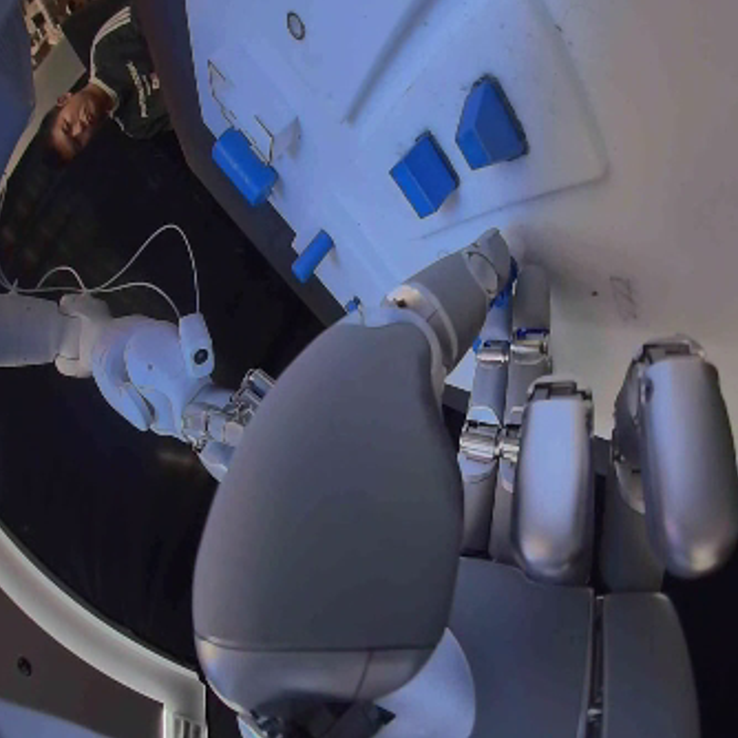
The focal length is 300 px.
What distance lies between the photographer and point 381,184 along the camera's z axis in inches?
6.14

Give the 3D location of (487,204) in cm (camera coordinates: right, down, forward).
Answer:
(4.6, -5.4, 10.8)

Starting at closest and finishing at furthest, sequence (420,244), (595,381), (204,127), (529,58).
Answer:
(529,58), (595,381), (420,244), (204,127)

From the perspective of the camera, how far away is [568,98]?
0.191 ft

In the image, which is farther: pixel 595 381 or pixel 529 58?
pixel 595 381

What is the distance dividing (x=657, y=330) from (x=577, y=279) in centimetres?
4.0

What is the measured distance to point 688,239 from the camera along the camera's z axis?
0.055 m

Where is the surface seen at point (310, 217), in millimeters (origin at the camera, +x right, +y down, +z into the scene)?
(-57, -111, 265)

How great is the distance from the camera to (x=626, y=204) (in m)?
0.068

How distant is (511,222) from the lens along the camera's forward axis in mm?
113

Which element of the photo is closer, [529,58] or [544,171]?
[529,58]

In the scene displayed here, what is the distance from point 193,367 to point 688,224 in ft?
1.294

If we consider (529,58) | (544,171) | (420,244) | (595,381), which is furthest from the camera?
(420,244)

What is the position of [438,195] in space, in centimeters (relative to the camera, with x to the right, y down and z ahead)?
(2.6, -5.5, 10.9)

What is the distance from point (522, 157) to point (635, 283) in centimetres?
5.9

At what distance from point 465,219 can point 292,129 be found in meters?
0.133

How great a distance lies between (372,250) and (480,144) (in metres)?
0.160

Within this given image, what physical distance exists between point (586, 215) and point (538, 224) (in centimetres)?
2.2

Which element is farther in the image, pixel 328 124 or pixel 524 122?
pixel 328 124

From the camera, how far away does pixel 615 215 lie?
7.3 cm

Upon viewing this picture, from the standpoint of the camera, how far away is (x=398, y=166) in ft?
0.348

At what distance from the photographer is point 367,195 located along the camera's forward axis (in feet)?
0.593

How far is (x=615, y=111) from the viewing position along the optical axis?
0.053 meters
